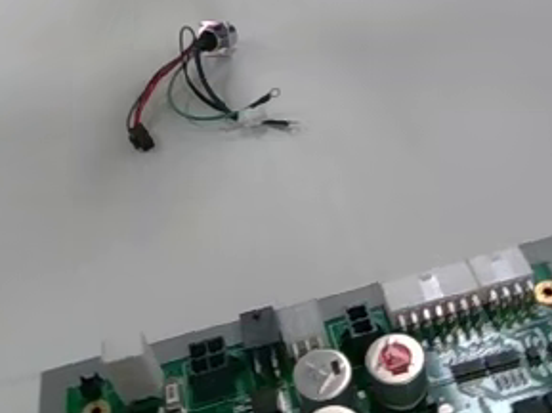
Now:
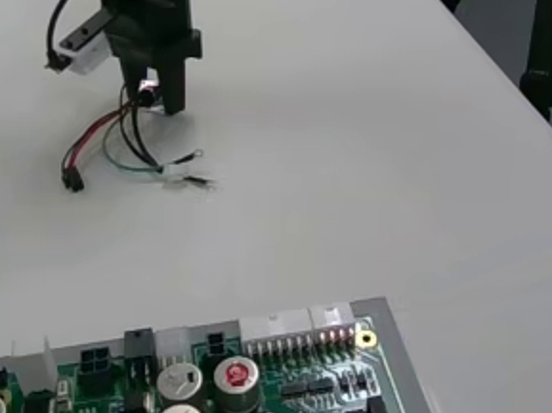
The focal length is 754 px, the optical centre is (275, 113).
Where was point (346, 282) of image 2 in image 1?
[467, 218]
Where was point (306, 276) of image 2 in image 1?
[419, 216]
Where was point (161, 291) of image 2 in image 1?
[257, 251]
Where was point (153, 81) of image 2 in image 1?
[214, 21]
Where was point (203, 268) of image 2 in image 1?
[300, 220]
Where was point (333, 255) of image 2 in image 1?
[446, 189]
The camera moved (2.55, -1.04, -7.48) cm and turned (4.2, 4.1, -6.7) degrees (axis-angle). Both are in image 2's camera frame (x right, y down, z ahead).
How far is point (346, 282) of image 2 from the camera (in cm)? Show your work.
Same point in image 1: (467, 218)
Lens distortion: small
Without the rotation = (467, 218) rotated by (-4.2, -4.1, 6.7) degrees = (396, 292)
Disparity in x = 396 - 346 = 50 px
Pixels from centre = 396 - 275 = 121 px
Depth = (focal length * move right - pixels from centre * move ahead) / disparity = (754 * 2.55 - 121 * (-7.48)) / 50 = (1922.7 - (-905.08)) / 50 = 2827.78 / 50 = 56.6 cm
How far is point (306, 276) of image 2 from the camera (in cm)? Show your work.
Same point in image 1: (419, 216)
Lens distortion: small
Without the rotation = (419, 216) rotated by (-4.2, -4.1, 6.7) degrees = (349, 285)
Disparity in x = 349 - 306 = 43 px
Pixels from centre = 349 - 275 = 74 px
Depth = (focal length * move right - pixels from centre * move ahead) / disparity = (754 * 2.55 - 74 * (-7.48)) / 43 = (1922.7 - (-553.52)) / 43 = 2476.22 / 43 = 57.6 cm
